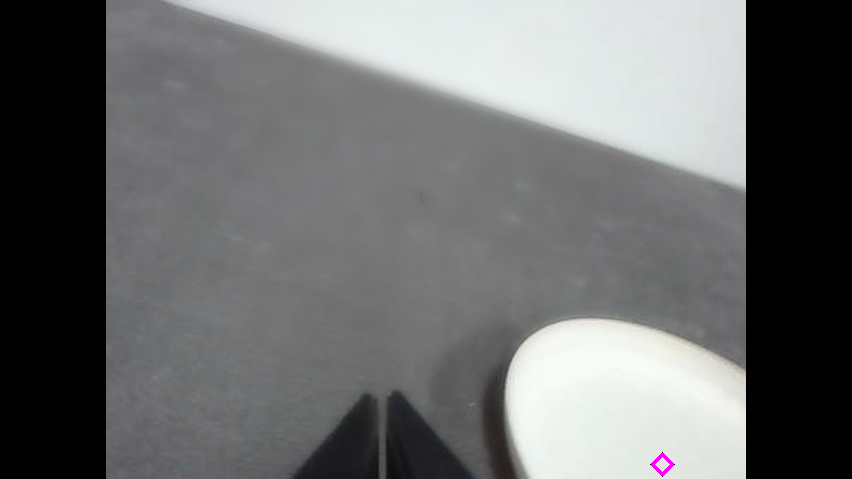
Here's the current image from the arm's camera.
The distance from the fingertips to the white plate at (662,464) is 9.8 inches.
